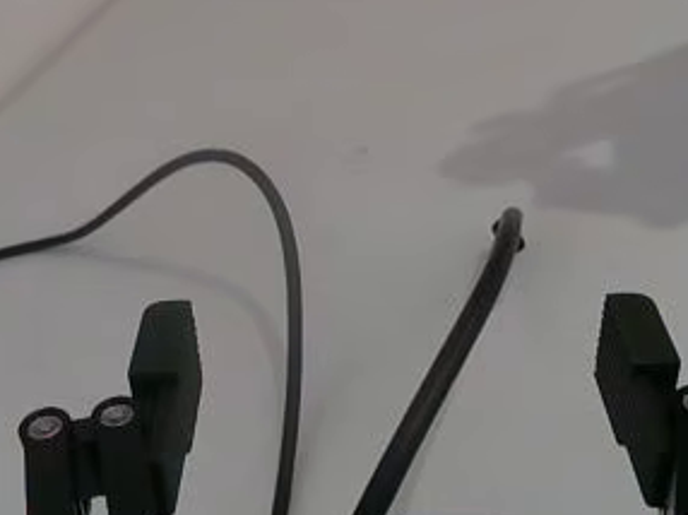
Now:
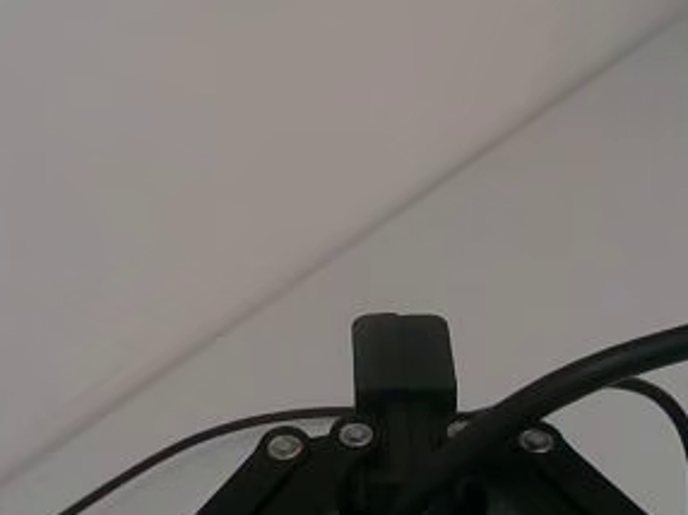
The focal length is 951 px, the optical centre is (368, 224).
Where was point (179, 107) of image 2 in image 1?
out of view
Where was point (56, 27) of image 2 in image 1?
out of view
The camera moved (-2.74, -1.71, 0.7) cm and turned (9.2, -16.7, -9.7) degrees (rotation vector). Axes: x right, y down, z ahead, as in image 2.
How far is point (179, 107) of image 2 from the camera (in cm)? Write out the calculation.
Match in image 1: out of view, so can't triangulate
Estimated depth ≈ 48.3 cm
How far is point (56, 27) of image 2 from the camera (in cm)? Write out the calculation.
Match in image 1: out of view, so can't triangulate
Estimated depth ≈ 43.1 cm
